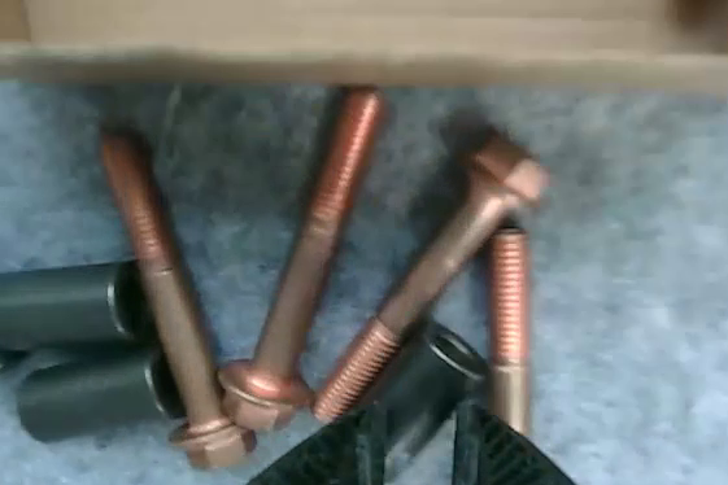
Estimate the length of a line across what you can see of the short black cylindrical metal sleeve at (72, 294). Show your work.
True span ≈ 1.7 cm
Endpoints: (70, 267), (76, 343)
Span in the image = √((76 − 70)² + (343 − 267)²) = 76 px
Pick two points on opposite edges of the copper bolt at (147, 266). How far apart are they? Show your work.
True span ≈ 7.4 cm
Endpoints: (101, 145), (222, 465)
Span in the image = √((222 − 101)² + (465 − 145)²) = 342 px
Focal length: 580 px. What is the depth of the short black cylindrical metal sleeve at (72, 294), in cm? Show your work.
Distance from the camera = focal length × true span / span in the image = 580 × 1.7 / 76 = 13.0 cm
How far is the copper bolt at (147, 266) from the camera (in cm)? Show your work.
Distance from the camera = focal length × true span / span in the image = 580 × 7.4 / 342 = 12.5 cm
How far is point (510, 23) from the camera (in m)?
0.114
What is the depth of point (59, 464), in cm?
15.2
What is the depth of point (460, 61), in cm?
7.4
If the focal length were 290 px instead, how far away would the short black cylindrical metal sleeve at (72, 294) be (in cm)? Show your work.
Distance from the camera = focal length × true span / span in the image = 290 × 1.7 / 76 = 6.5 cm
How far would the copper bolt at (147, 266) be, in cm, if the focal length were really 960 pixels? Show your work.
Distance from the camera = focal length × true span / span in the image = 960 × 7.4 / 342 = 20.8 cm
